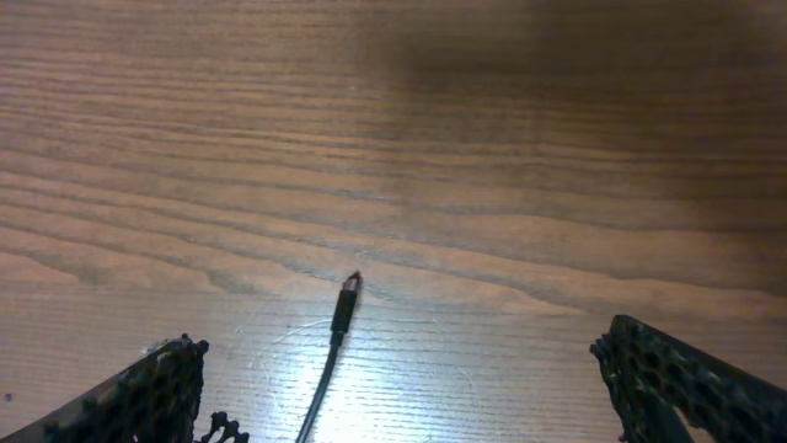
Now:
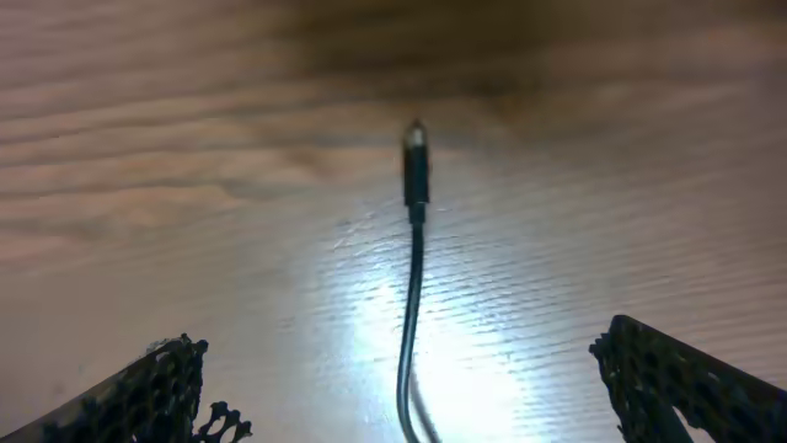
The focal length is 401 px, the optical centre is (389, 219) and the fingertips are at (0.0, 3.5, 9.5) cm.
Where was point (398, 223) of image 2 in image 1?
[326, 337]
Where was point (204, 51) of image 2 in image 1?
[227, 180]
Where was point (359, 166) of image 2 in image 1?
[312, 289]
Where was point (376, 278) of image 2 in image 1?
[299, 373]
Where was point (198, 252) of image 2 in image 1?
[173, 316]
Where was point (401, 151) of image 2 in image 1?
[340, 289]
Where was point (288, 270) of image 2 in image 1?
[236, 349]
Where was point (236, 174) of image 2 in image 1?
[222, 268]
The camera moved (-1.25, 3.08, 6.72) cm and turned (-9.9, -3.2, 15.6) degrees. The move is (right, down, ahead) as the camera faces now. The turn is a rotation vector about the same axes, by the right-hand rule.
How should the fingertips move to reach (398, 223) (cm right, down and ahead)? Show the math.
Same point in image 1: (326, 337)
Lens distortion: small
With the camera's turn undone = (326, 337) rotated by (9.9, 3.2, -15.6) degrees = (374, 274)
Disparity in y = 274 - 223 = 51 px
Pixels from centre = 274 - 219 = 55 px
Depth = (focal length · move down - pixels from centre · move ahead) / disparity = (401 · 3.08 - 55 · 6.72) / 51 = (1235.08 - 369.6) / 51 = 865.48 / 51 = 17.0 cm
Right of the camera = (x - centre x) · depth / focal length = (398 - 389) · 17.0 / 401 = 0.4 cm
Down from the camera = (y - centre y) · depth / focal length = (223 - 219) · 17.0 / 401 = 0.2 cm
From the fingertips = (right, down, depth) - fingertips = (0.4, 0.2, 17.0) - (0.0, 3.5, 9.5) = (0.4, -3.3, 7.5) cm
Between the fingers? no
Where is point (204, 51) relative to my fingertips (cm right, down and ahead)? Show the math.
Same point in image 1: (227, 180)
Lens distortion: small
With the camera's turn undone = (227, 180) rotated by (9.9, 3.2, -15.6) degrees = (235, 153)
Disparity in y = 153 - 51 = 102 px
Pixels from centre = 153 - 219 = -66 px
Depth = (focal length · move down - pixels from centre · move ahead) / disparity = (401 · 3.08 - (-66) · 6.72) / 102 = (1235.08 - (-443.52)) / 102 = 1678.6 / 102 = 16.5 cm
Right of the camera = (x - centre x) · depth / focal length = (204 - 389) · 16.5 / 401 = -7.6 cm
Down from the camera = (y - centre y) · depth / focal length = (51 - 219) · 16.5 / 401 = -6.9 cm
From the fingertips = (right, down, depth) - fingertips = (-7.6, -6.9, 16.5) - (0.0, 3.5, 9.5) = (-7.6, -10.4, 7.0) cm
Between the fingers? no
